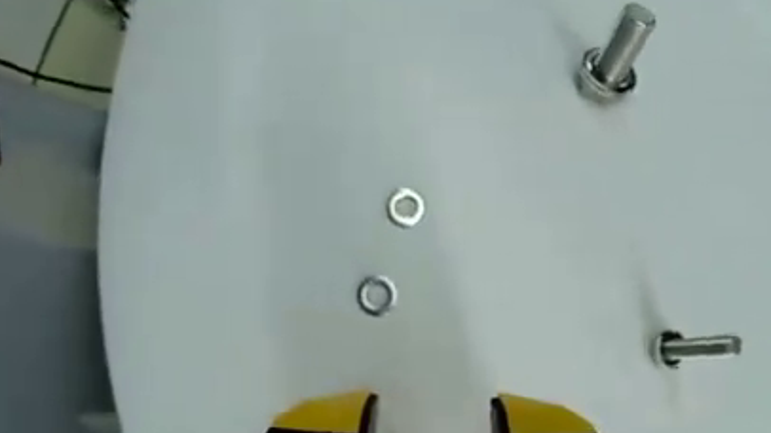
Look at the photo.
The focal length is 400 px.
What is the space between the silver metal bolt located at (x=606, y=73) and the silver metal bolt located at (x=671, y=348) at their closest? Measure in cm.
13
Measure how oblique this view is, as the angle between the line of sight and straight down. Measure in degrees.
19
